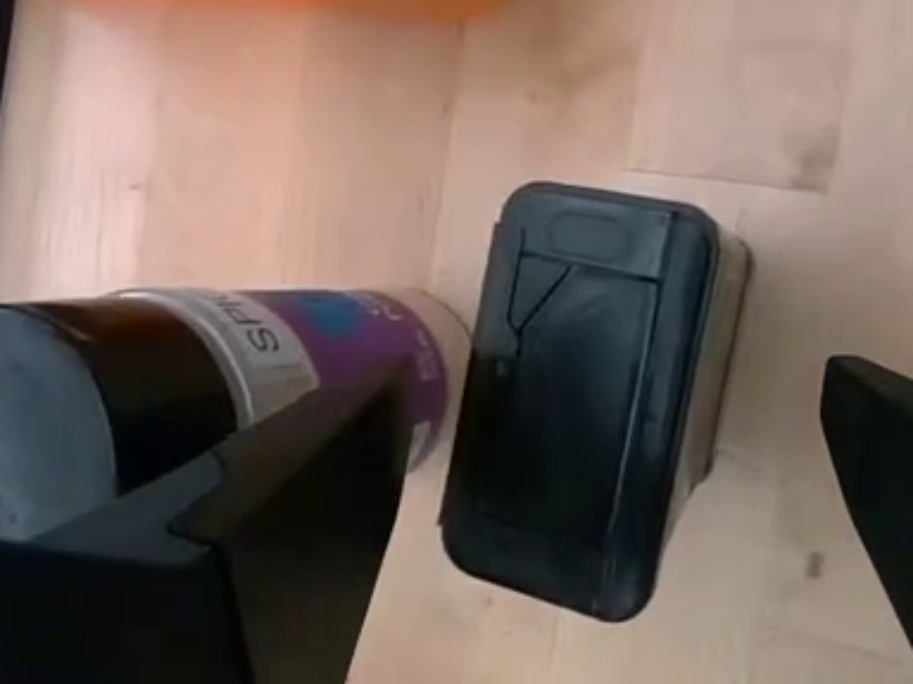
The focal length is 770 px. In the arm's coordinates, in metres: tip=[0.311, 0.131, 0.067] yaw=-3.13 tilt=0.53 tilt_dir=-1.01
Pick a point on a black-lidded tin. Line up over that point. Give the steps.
Black-lidded tin: pixel (590, 395)
Spot straight below the gripper: (619, 398)
Gap right in the image ≈ -0.001 m
Gap up in the image ≈ 0.001 m
Image right, in the arm's axes = (cos(yaw), sin(yaw)) = (cos(-3.13), sin(-3.13)) = (-1.000, -0.012)
Image up, in the arm's axes = (-sin(yaw), cos(yaw)) = (0.012, -1.000)
Move = gap right × image right + gap up × image up = -0.001 × (-1.000, -0.012) + 0.001 × (0.012, -1.000) = (0.001, -0.001) m
Goal = tip + move = (0.311, 0.131) + (0.001, -0.001) = (0.312, 0.130) m
Distance to move = √(0.001² + (-0.001)²) = 0.001 m
Lined up before the move (within 0.02 m)? 0.001 < 0.02, so yes
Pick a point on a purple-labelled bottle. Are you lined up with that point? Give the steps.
Purple-labelled bottle: pixel (141, 381)
Spot straight below the gripper: (619, 398)
Gap right in the image ≈ -0.057 m
Gap up in the image ≈ 0.003 m
Image right, in the arm's axes = (cos(yaw), sin(yaw)) = (cos(-3.13), sin(-3.13)) = (-1.000, -0.012)
Image up, in the arm's axes = (-sin(yaw), cos(yaw)) = (0.012, -1.000)
Move = gap right × image right + gap up × image up = -0.057 × (-1.000, -0.012) + 0.003 × (0.012, -1.000) = (0.057, -0.002) m
Goal = tip + move = (0.311, 0.131) + (0.057, -0.002) = (0.368, 0.129) m
Distance to move = √(0.057² + (-0.002)²) = 0.057 m
Lined up (within 0.02 m)? 0.057 ≥ 0.02, so no
